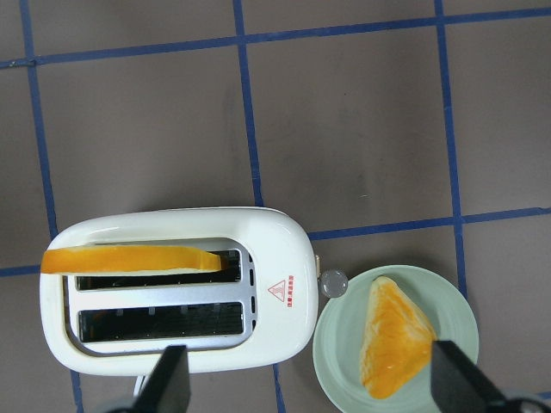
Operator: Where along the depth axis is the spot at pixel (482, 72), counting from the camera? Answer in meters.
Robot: 0.483 m
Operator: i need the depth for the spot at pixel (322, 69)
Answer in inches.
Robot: 18.7 in
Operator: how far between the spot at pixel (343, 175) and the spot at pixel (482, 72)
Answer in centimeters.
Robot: 21.0 cm
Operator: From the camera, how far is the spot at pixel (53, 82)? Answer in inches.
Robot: 18.2 in
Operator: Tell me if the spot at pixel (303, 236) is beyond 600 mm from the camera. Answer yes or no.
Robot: No
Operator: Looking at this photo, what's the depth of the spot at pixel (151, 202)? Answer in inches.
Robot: 18.7 in
